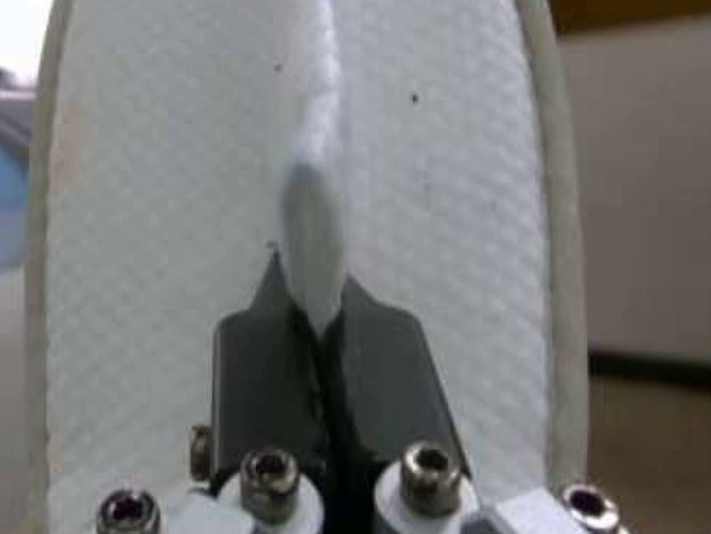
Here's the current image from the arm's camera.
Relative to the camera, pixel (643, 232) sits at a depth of 1.6 m.
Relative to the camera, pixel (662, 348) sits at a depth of 1.6 m.
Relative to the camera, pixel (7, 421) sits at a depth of 1.6 m.
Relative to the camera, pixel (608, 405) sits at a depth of 1.5 m.
